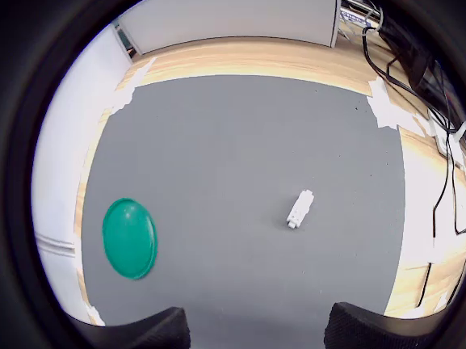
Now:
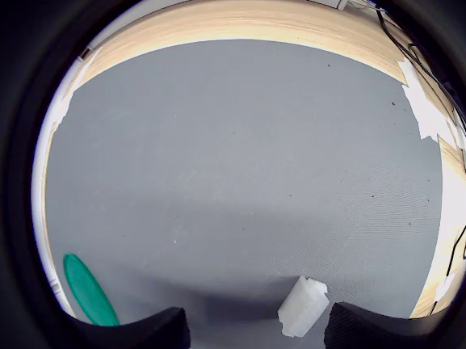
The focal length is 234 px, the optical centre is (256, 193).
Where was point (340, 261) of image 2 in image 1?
[323, 189]
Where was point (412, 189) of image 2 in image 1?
[370, 155]
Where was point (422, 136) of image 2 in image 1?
[380, 126]
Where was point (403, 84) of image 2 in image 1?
[368, 96]
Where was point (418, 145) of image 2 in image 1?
[376, 132]
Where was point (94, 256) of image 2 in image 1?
[157, 195]
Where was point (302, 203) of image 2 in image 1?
[299, 156]
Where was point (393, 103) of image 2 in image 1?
[356, 108]
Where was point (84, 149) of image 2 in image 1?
[161, 128]
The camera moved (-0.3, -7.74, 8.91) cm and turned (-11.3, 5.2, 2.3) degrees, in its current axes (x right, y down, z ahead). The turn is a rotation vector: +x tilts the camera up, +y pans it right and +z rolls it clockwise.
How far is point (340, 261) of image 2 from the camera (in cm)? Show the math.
Same point in image 1: (323, 189)
Lens distortion: too large to triangulate
Estimated depth: about 10.3 cm
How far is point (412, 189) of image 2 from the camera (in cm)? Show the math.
Same point in image 1: (370, 155)
Lens distortion: too large to triangulate
Estimated depth: about 10.4 cm
